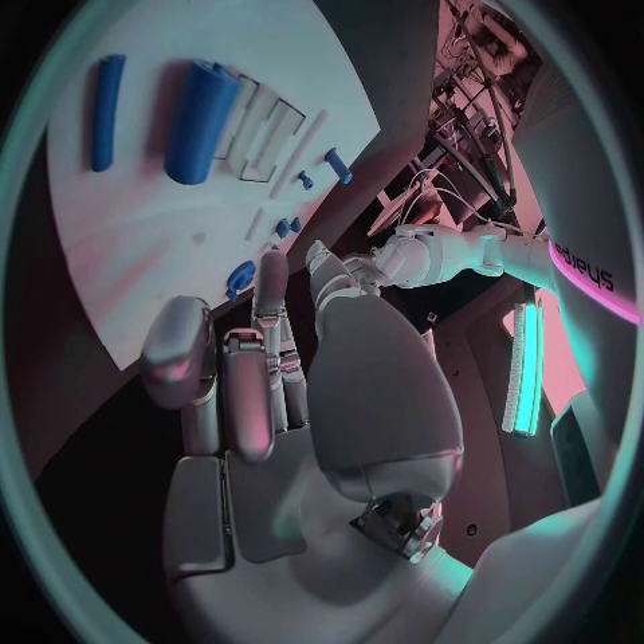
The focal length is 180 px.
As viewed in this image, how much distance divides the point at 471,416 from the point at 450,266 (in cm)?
165.7

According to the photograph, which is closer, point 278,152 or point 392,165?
point 278,152

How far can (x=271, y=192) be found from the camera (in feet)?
0.678

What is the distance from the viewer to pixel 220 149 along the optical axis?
0.098 metres

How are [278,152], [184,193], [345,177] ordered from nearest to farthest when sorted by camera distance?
[184,193] < [278,152] < [345,177]

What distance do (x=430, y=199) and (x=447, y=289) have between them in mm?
1629

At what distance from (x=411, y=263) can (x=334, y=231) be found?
378 millimetres

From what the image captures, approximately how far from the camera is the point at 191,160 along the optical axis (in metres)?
0.074

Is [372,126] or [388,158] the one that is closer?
[372,126]

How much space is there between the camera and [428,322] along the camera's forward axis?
8.158 feet

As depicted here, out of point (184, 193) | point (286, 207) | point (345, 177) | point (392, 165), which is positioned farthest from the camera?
point (392, 165)

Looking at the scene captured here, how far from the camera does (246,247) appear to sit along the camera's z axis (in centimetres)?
26.6

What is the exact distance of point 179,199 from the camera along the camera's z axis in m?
0.112

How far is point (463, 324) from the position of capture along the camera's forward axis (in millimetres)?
2053

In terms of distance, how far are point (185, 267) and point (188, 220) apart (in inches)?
2.53

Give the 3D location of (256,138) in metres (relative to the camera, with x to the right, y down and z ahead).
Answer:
(-0.047, -0.115, 0.109)

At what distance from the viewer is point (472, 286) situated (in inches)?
84.87

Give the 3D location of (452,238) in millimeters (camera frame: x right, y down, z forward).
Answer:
(309, -152, 326)

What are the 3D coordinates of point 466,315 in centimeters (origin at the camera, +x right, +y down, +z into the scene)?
(217.4, -6.1, 209.7)

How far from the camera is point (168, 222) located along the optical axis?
11.8cm

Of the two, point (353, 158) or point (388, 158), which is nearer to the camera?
point (353, 158)

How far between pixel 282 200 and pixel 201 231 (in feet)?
0.390

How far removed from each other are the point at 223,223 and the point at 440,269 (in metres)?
0.407
